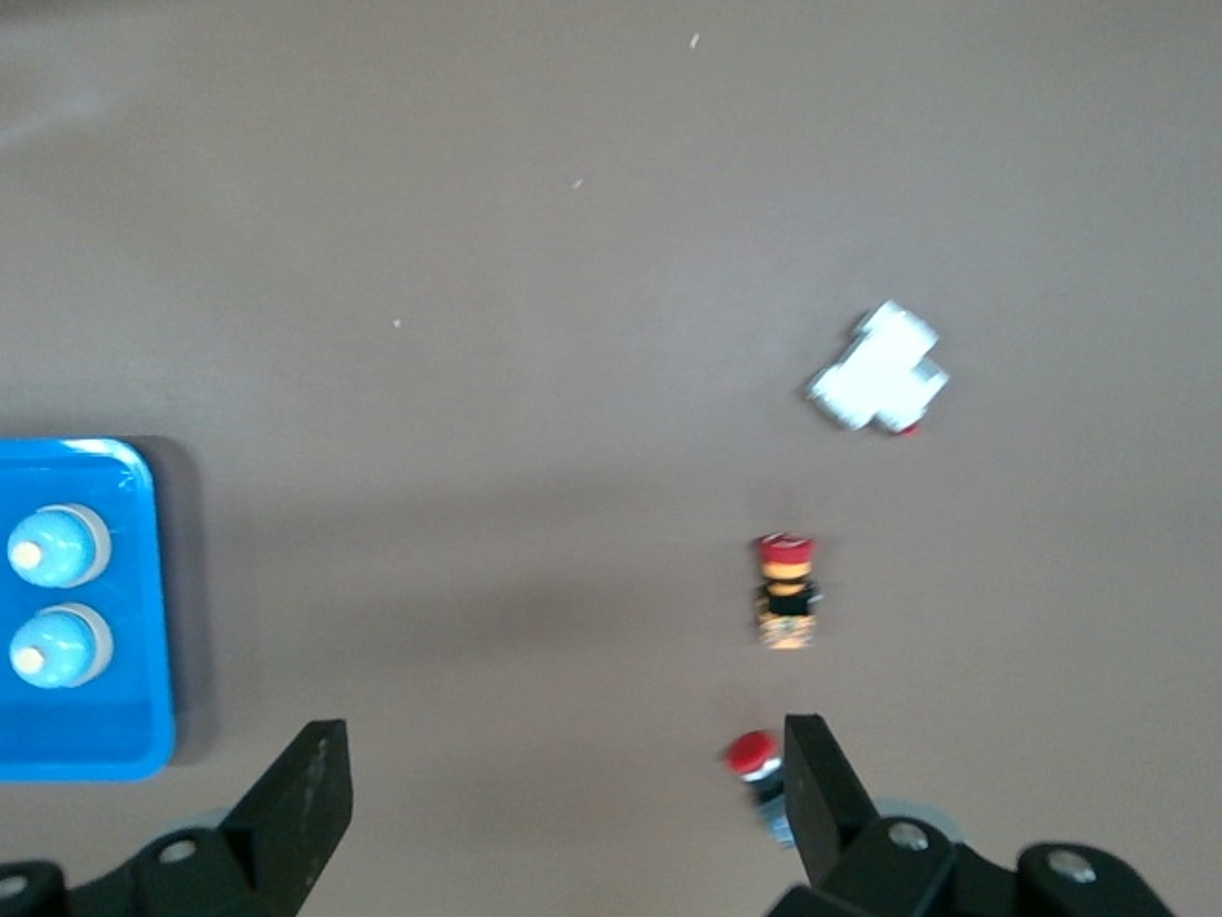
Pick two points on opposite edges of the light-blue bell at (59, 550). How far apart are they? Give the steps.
True size ≈ 6.2 cm
Edge pixels: (59, 505), (59, 587)
Apparent size = 587 − 505 = 82 px
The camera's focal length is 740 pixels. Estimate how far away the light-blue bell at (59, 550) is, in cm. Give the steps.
Distance = focal length × true size ÷ apparent size = 740 × 6.2 ÷ 82 = 56.0 cm
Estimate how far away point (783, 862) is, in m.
0.566
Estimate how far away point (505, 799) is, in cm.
57.6
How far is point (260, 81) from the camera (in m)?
0.540
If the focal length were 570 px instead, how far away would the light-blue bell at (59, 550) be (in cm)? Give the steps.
Distance = focal length × true size ÷ apparent size = 570 × 6.2 ÷ 82 = 43.1 cm
